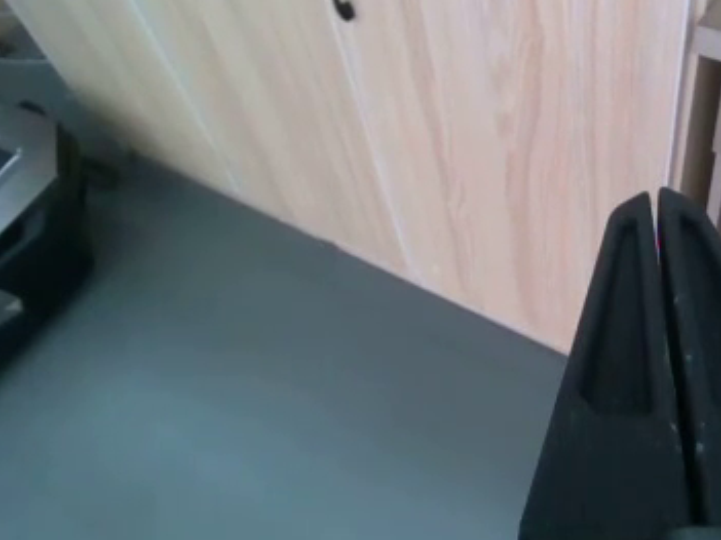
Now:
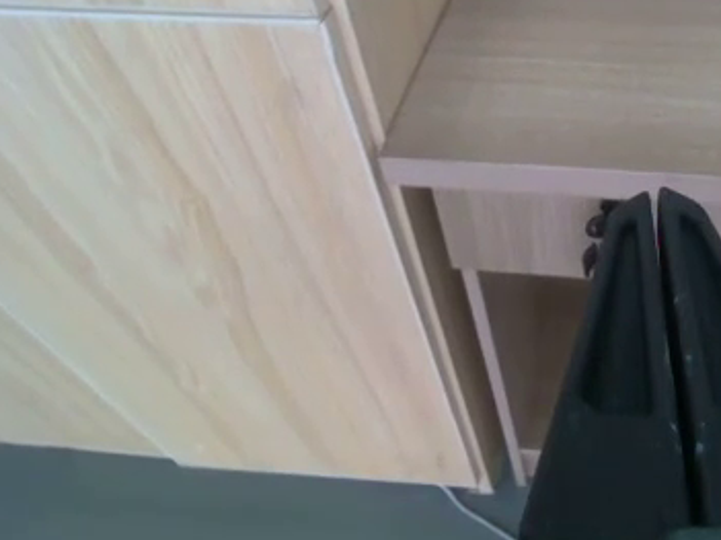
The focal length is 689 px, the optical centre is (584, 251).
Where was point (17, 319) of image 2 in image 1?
[359, 113]
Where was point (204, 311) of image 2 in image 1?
[496, 139]
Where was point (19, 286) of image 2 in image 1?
[374, 84]
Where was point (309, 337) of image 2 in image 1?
[567, 186]
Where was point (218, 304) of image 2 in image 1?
[510, 136]
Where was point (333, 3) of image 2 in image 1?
out of view
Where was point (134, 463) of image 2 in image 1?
[377, 273]
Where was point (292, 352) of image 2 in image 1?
[548, 197]
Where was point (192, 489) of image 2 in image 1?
[413, 308]
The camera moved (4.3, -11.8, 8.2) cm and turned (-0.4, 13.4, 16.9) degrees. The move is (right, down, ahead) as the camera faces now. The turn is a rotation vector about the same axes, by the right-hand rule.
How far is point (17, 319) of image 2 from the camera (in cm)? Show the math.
In image 1: (359, 113)
Lens distortion: small
With the camera's turn undone = (359, 113) rotated by (0.4, -13.4, -16.9) degrees = (127, 197)
Disparity in y = 197 - 319 = -122 px
Pixels from centre = 197 - 251 = -54 px
Depth = (focal length · move down - pixels from centre · move ahead) / disparity = (689 · (-11.8) - (-54) · 8.2) / (-122) = (-8130.2 - (-442.8)) / (-122) = -7687.4 / (-122) = 63.0 cm
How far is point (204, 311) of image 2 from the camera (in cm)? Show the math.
In image 1: (496, 139)
Lens distortion: small
With the camera's turn undone = (496, 139) rotated by (0.4, -13.4, -16.9) degrees = (294, 184)
Disparity in y = 184 - 311 = -127 px
Pixels from centre = 184 - 251 = -67 px
Depth = (focal length · move down - pixels from centre · move ahead) / disparity = (689 · (-11.8) - (-67) · 8.2) / (-127) = (-8130.2 - (-549.4)) / (-127) = -7580.8 / (-127) = 59.7 cm
